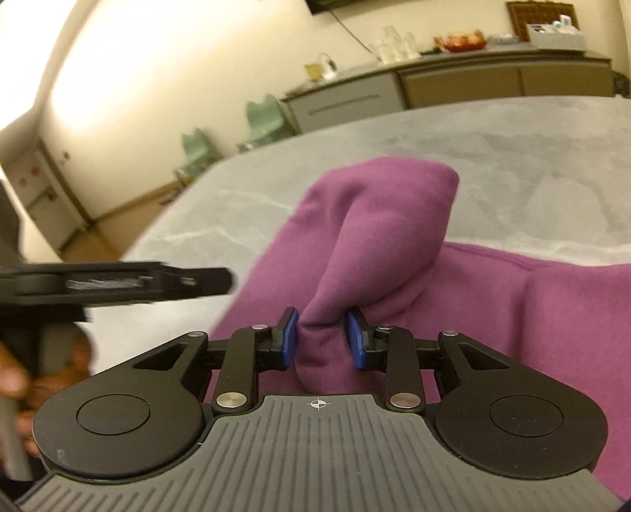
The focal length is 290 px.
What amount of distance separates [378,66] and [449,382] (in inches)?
61.21

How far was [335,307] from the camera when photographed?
12.8 centimetres

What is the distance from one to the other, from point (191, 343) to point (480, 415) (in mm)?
82

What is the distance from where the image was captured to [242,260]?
32.3cm

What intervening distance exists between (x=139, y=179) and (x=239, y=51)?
1917 mm

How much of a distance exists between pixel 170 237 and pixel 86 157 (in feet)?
12.215

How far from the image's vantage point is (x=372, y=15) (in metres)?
1.196

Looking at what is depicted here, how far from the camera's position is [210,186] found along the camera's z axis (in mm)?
606

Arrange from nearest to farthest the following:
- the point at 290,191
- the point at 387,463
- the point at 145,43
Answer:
the point at 387,463 → the point at 290,191 → the point at 145,43

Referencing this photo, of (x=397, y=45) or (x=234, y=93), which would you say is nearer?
(x=397, y=45)

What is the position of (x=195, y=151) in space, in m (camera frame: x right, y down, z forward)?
(-1.049, -0.928, 2.215)

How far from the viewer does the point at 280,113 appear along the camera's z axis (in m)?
1.746

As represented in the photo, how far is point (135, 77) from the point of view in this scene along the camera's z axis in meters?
1.830

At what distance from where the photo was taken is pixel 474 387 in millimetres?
61

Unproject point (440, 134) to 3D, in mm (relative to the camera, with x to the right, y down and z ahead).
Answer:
(173, -184, 373)

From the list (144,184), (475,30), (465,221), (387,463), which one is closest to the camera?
(387,463)

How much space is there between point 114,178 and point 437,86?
3.459 meters

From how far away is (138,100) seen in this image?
6.562 ft

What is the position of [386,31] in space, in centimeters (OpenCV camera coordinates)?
(32.6, -113.4, 110.3)

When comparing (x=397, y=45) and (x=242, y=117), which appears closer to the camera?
(x=397, y=45)

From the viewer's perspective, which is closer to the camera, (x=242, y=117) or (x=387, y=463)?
(x=387, y=463)

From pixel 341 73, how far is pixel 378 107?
1.076 feet

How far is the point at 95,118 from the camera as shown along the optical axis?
2.231 metres
